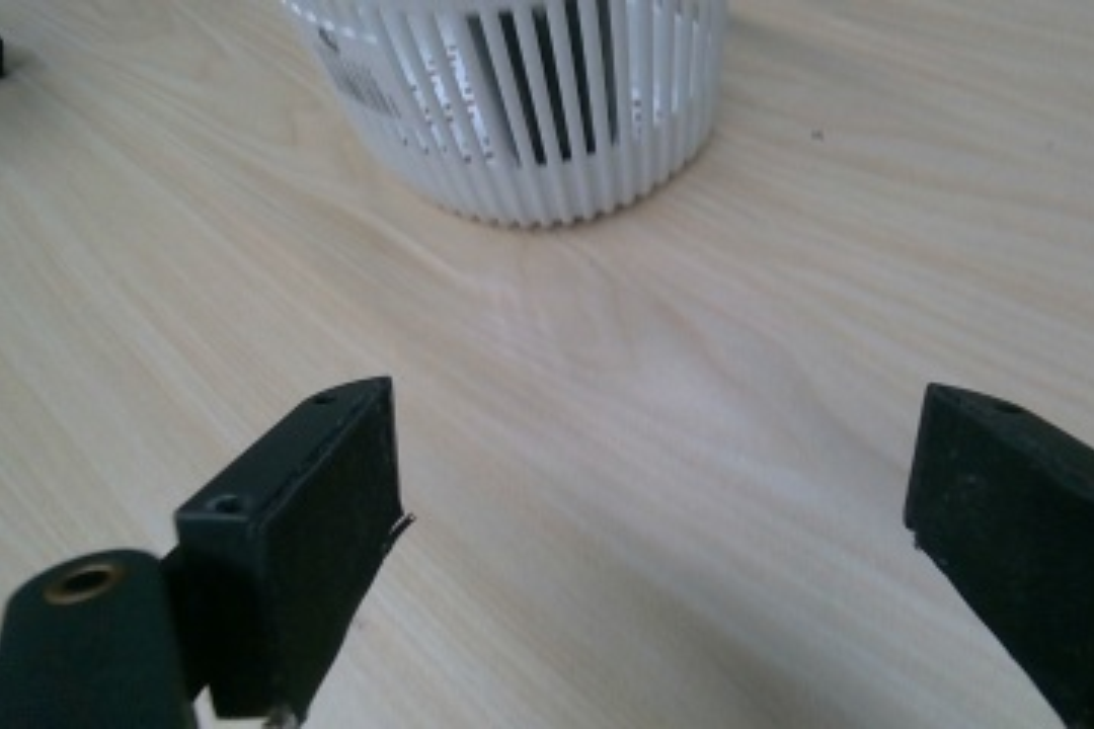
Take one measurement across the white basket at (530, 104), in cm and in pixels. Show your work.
True size ≈ 12.2 cm
Opposite edges: (347, 112), (712, 112)
Apparent size = 712 − 347 = 365 px
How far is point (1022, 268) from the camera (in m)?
0.202
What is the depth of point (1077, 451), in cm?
7.6
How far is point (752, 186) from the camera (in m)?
0.233
